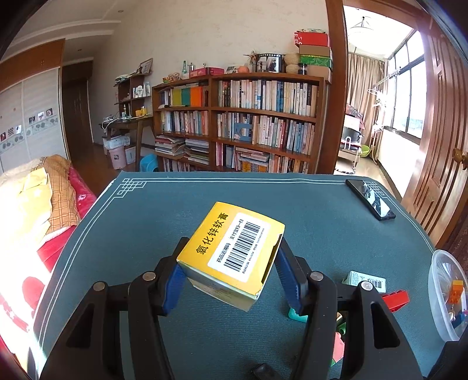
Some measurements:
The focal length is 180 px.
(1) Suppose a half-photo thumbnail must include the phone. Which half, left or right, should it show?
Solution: Right.
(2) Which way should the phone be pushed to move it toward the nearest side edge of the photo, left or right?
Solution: Right.
